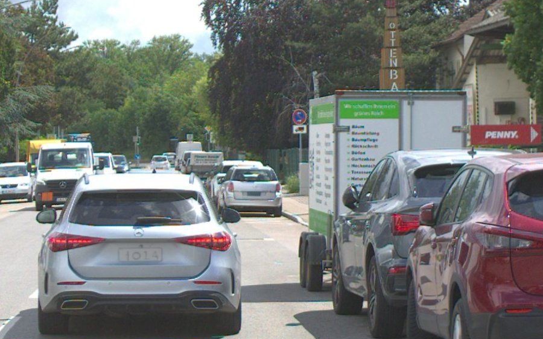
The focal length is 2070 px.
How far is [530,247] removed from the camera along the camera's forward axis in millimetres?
12480

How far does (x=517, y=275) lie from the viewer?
1260cm

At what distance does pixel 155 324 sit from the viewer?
18160 mm

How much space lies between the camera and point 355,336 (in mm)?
18892

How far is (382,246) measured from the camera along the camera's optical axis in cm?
1847

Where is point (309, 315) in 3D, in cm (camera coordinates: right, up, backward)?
(39, -149, -2127)

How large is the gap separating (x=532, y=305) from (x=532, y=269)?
0.71ft

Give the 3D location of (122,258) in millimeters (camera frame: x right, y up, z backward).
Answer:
(-1235, -733, -17078)

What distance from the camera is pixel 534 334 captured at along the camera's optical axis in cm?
1243

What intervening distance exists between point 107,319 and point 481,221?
14.5 feet

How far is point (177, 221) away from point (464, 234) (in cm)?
355

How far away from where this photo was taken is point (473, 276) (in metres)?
13.0

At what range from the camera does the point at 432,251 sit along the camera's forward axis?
15483 mm

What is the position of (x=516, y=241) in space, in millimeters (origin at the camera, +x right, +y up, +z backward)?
(1492, -436, -12675)

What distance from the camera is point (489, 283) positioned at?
41.9ft
